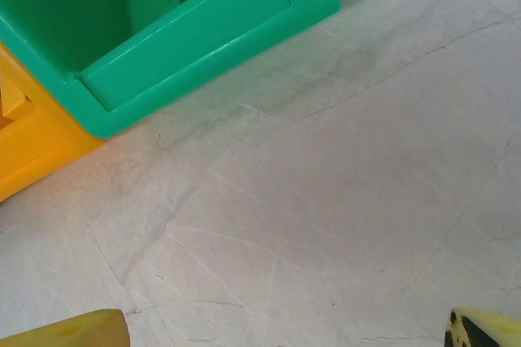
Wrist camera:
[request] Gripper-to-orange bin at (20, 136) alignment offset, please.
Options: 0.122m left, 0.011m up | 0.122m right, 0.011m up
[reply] 0.122m left, 0.011m up
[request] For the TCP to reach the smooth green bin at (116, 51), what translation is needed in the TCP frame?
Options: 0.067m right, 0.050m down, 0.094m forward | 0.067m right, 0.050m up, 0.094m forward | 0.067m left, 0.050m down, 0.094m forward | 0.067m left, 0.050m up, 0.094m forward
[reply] 0.067m left, 0.050m up, 0.094m forward
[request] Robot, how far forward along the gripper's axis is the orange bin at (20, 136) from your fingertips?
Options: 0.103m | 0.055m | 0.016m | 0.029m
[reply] 0.103m
